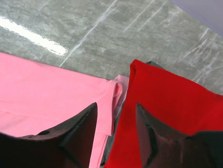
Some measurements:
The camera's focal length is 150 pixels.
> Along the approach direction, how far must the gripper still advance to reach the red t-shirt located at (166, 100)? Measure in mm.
The red t-shirt located at (166, 100): 45 mm.
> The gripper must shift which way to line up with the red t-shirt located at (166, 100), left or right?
Right.
